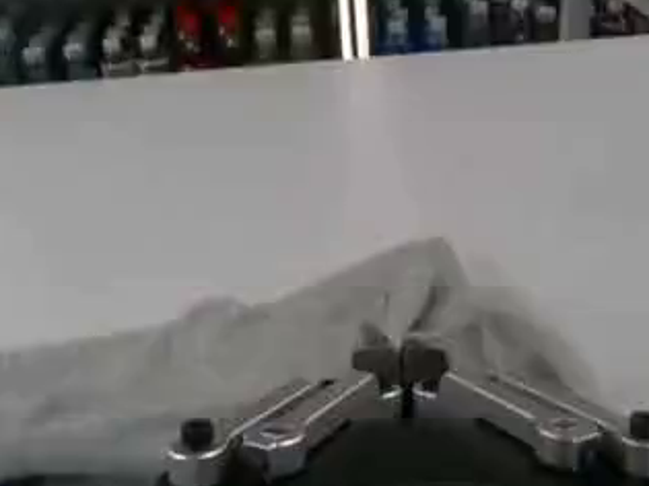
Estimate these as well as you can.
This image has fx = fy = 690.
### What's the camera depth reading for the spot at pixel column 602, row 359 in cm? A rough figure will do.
The depth is 27 centimeters.

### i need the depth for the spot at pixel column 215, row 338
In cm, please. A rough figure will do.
Around 29 centimeters.

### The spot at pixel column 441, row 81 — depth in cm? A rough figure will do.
About 51 centimeters.

